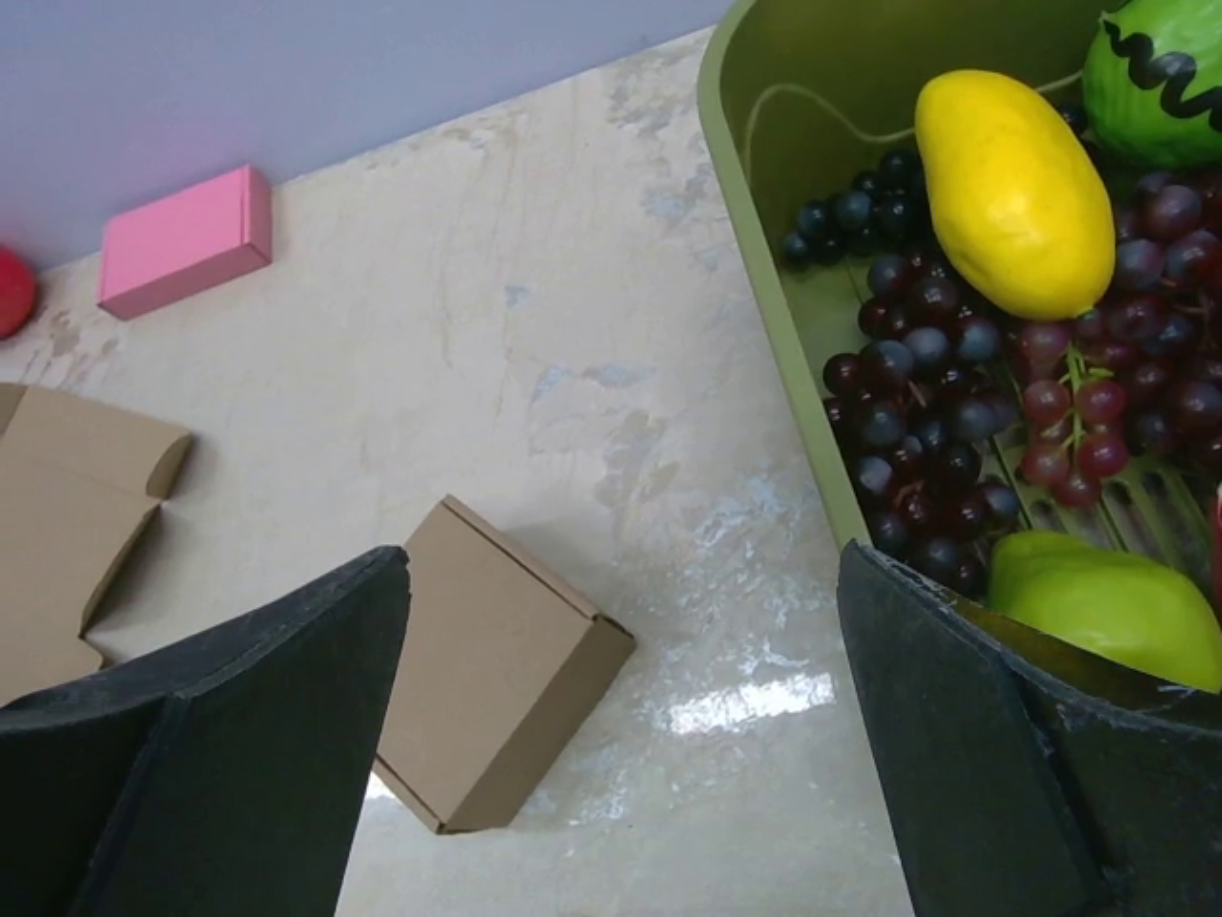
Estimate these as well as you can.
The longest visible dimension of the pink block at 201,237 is 135 millimeters.
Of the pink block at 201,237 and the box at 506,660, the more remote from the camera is the pink block.
